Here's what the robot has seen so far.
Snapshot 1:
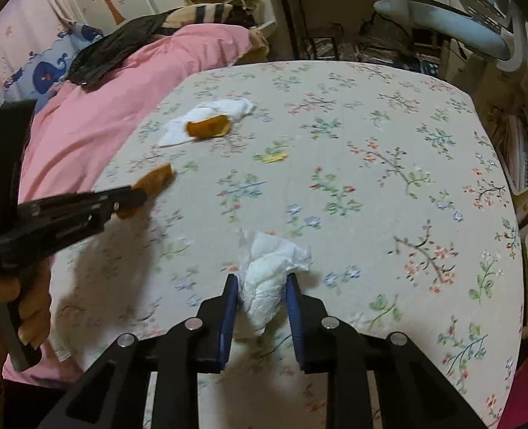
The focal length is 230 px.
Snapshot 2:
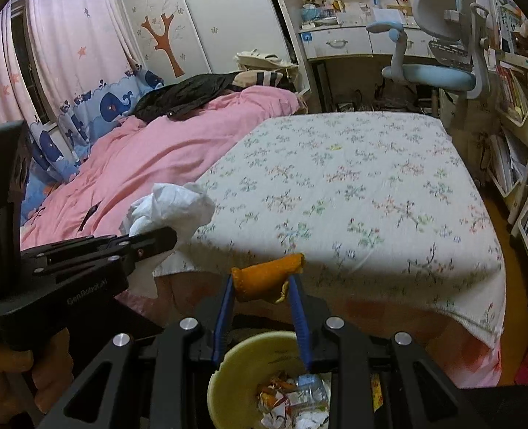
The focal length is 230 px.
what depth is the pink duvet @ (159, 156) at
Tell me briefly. It's roughly 47.0 centimetres from the lens.
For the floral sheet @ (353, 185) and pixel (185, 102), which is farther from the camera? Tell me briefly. Pixel (185, 102), it's more distant.
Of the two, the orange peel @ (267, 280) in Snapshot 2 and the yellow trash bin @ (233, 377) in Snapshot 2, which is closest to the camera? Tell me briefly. the orange peel
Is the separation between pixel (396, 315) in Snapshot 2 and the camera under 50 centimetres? Yep
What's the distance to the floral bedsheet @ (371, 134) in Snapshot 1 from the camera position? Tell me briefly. It's roughly 19.3 centimetres from the lens.
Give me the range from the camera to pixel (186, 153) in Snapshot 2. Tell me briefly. That's 47.9 centimetres.
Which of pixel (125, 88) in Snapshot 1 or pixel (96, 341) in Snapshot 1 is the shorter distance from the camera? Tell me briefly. Pixel (96, 341) in Snapshot 1 is the nearer one.
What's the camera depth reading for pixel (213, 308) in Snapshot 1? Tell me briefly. That's 8.8 centimetres.
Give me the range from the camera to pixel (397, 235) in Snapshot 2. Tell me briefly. Roughly 20.6 centimetres.
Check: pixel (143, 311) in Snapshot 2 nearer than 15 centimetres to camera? Nope
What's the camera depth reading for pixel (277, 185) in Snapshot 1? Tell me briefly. Maybe 18.4 centimetres.
